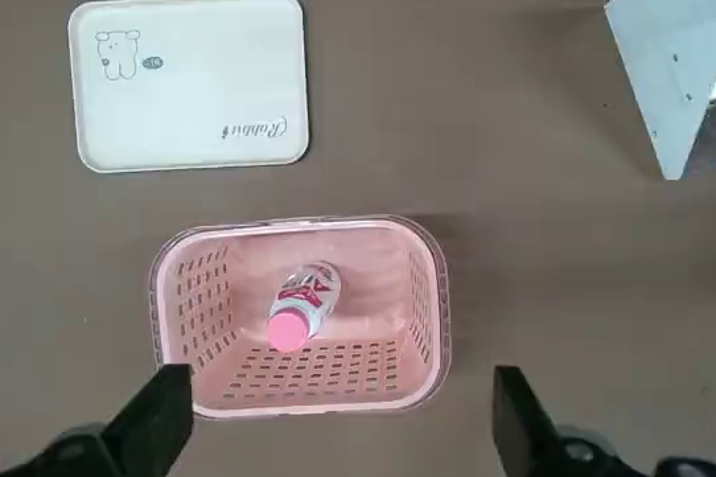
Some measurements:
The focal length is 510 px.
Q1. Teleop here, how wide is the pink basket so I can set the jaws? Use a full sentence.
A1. The span of the pink basket from edge to edge is 19.9 cm.

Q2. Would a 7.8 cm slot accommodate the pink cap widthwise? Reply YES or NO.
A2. YES

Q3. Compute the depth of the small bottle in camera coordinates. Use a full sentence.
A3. The small bottle sits 50.8 cm from the camera.

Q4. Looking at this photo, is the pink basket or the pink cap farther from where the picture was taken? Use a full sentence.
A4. Depth comparison of the pink basket and the pink cap: the farther is the pink basket.

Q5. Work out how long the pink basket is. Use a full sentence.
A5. At its longest, the pink basket measures roughly 29.6 cm.

